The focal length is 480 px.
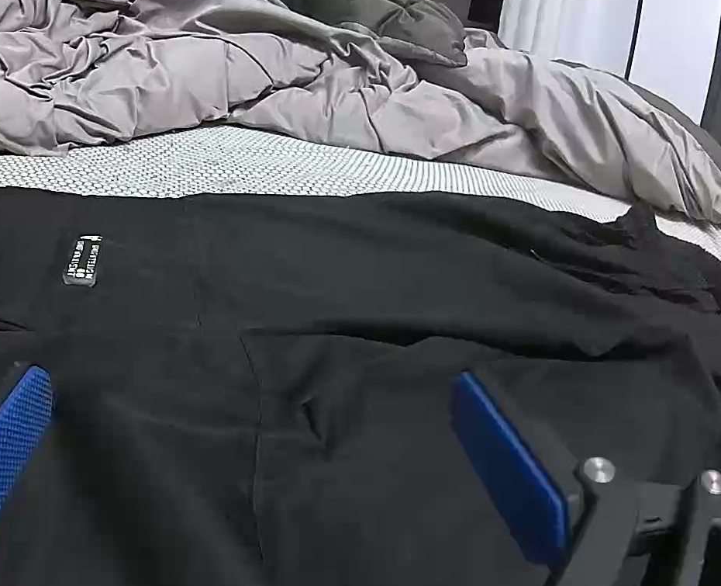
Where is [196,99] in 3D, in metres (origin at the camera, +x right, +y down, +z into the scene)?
(-0.250, -0.302, 0.665)

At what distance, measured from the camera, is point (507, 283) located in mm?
393

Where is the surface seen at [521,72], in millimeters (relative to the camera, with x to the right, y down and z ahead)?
(306, -374, 752)

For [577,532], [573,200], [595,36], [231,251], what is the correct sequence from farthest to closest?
[595,36] > [573,200] > [231,251] > [577,532]

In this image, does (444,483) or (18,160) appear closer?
(444,483)

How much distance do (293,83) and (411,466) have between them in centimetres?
69.5

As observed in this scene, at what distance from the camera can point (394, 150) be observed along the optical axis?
0.734 meters

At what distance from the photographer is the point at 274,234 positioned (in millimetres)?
401

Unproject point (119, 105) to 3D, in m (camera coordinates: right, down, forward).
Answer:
(-0.348, -0.275, 0.592)

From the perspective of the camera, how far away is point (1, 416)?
0.075m

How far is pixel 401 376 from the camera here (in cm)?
28.7

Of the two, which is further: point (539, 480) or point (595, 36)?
point (595, 36)

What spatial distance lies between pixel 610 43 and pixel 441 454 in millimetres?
3146

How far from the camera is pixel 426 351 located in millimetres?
310

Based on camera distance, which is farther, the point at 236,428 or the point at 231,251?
the point at 231,251

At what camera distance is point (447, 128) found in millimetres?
751

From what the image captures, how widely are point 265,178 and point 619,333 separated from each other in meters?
0.422

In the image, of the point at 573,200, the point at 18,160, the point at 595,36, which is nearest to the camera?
the point at 18,160

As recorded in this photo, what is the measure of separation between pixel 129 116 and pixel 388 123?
0.406m

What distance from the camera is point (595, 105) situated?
2.370 ft

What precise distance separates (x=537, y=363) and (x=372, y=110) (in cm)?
54.7

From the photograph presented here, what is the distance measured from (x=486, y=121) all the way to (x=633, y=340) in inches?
21.23

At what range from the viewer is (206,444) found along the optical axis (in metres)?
0.209
